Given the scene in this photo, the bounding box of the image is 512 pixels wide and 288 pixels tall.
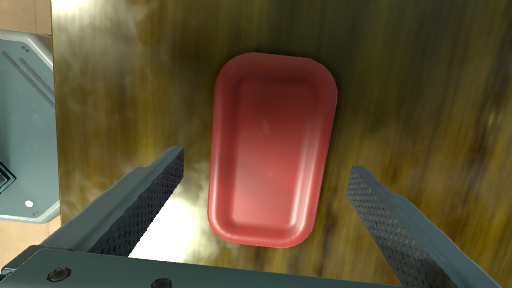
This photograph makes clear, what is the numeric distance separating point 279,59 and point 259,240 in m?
0.160

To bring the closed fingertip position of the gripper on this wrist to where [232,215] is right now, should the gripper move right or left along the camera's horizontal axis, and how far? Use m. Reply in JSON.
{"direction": "left", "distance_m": 0.029}

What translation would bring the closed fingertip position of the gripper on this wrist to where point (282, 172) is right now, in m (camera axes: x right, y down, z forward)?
(0.015, 0.005, 0.037)

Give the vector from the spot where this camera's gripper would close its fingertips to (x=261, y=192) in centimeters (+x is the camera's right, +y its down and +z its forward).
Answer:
(-0.3, 2.3, 4.3)

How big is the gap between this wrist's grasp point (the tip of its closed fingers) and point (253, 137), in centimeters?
4.0

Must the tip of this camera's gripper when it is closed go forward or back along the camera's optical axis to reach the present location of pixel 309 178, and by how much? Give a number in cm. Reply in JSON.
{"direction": "forward", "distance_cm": 3.4}

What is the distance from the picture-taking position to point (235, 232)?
0.258 m

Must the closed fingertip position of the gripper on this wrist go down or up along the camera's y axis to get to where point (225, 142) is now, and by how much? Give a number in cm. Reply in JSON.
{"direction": "up", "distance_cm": 2.1}

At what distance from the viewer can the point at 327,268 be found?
28.3cm

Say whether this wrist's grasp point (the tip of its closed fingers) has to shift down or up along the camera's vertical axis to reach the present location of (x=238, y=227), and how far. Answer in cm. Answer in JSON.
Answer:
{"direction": "down", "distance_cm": 5.7}

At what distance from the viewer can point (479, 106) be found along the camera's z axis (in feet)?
0.807

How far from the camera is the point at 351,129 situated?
253mm

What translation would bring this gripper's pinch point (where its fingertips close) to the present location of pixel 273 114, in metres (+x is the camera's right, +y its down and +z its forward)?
(0.007, -0.044, 0.024)

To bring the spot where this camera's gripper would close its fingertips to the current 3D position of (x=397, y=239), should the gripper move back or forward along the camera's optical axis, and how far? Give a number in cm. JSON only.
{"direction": "back", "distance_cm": 7.4}

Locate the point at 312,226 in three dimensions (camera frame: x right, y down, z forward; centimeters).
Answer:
(5.1, 7.4, 25.4)

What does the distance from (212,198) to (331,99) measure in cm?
13.1

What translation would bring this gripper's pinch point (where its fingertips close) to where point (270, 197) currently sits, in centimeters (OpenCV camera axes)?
(0.5, 2.7, 4.4)

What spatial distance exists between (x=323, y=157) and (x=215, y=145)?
0.091 meters

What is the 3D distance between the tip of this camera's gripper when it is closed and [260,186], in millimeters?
45

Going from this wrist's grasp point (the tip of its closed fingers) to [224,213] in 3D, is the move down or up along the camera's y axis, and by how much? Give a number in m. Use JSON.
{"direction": "down", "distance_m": 0.043}
